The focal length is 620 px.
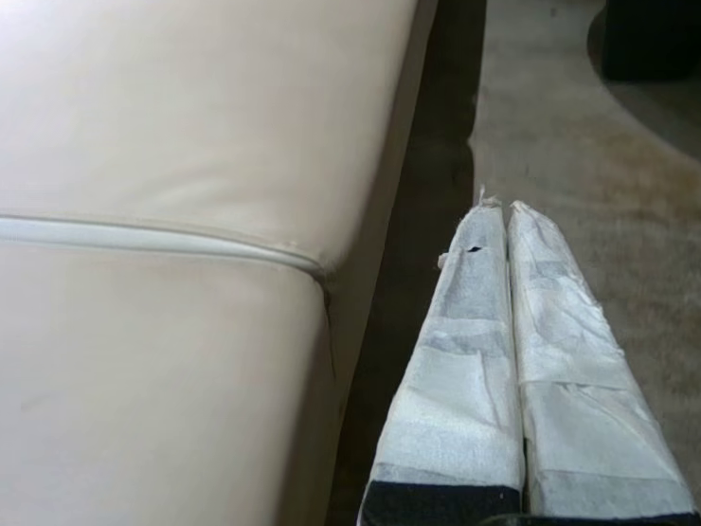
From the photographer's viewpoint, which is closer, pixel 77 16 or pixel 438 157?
pixel 77 16

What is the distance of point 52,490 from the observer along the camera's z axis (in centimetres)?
33.1

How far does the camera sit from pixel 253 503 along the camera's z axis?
335 mm

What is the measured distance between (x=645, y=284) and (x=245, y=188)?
2.432ft

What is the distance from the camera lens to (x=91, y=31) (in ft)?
2.178

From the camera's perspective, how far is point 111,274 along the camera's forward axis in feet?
1.465

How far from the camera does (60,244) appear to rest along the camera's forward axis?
476mm

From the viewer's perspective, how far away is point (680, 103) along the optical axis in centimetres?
131.9

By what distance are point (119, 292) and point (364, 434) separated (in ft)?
1.514

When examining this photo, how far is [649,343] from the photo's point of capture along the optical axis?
893 millimetres

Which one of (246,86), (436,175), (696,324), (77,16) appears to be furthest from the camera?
(436,175)

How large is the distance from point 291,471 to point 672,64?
1376mm

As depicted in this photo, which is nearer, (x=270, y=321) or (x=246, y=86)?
(x=270, y=321)

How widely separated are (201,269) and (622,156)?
3.356ft

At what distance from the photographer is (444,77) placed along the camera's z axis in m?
1.399

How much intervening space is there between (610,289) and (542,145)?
38.9 cm

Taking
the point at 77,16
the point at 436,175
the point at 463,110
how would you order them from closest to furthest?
the point at 77,16
the point at 436,175
the point at 463,110

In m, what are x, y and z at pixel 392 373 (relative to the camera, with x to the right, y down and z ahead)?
(0.061, 0.155, 0.862)

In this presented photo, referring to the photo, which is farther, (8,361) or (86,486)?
(8,361)

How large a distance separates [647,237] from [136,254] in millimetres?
894

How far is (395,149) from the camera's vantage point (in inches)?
25.79

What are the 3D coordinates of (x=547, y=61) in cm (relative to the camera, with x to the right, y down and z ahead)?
(48.1, -49.6, 145.1)

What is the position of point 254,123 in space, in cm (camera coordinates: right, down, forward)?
(-8.2, -12.2, 55.9)
